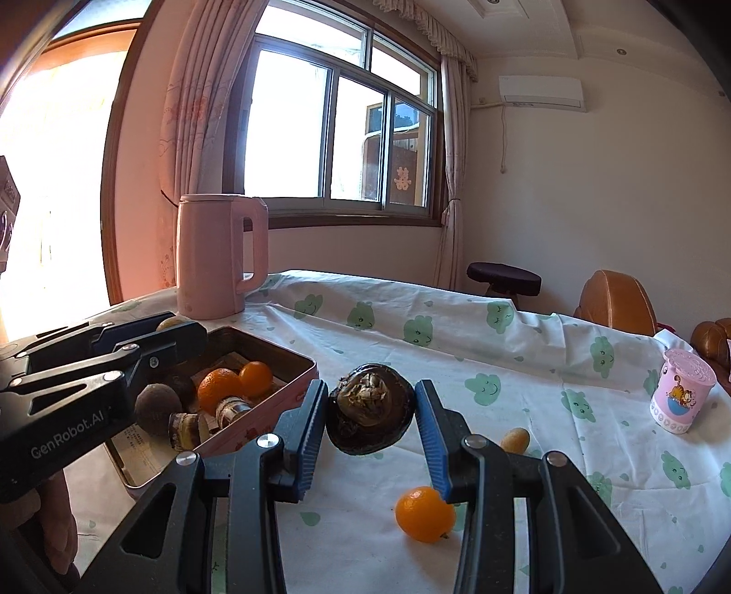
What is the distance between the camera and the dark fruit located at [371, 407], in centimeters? 10.2 centimeters
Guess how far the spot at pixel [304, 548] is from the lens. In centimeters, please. 12.3 centimeters
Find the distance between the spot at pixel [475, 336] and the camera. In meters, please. 0.370 meters
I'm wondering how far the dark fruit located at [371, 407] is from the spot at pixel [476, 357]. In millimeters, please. 294 millimeters
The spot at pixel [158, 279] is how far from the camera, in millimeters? 879 millimeters
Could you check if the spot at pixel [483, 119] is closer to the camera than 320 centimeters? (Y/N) Y
